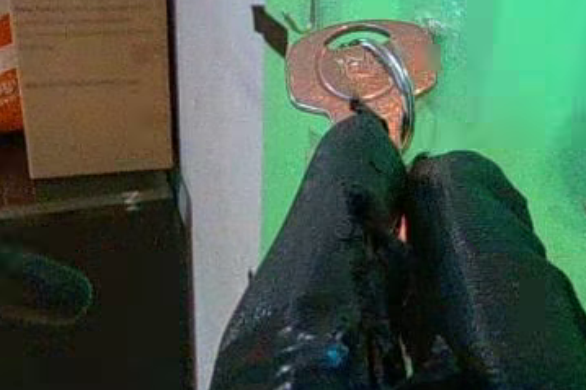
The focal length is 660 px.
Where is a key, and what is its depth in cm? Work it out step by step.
Location: (327, 77)
Edge pixels: (295, 42), (424, 92)
Apparent size = √((424 - 295)² + (92 - 42)²) = 138 px
Real size ≈ 2.6 cm
Depth = focal length · real size / apparent size = 660 · 2.6 / 138 = 12.4 cm
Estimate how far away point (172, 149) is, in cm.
78.1
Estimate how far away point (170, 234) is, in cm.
75.5
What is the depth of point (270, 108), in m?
0.385
